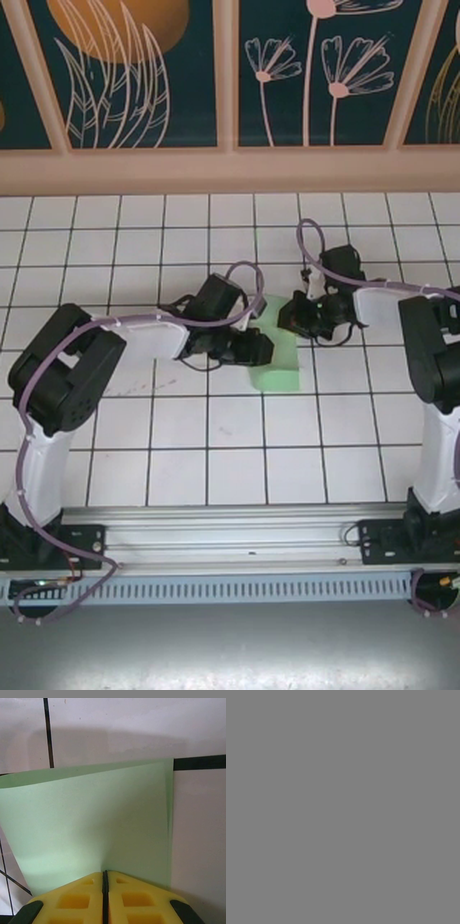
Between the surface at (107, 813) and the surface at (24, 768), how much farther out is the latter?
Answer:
4.5 cm
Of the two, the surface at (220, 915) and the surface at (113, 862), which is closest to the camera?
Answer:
the surface at (220, 915)
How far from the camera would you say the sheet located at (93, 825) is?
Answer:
8.2 cm
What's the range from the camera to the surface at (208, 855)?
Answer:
6.3 cm
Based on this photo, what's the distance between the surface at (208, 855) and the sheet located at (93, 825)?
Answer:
4.6 cm
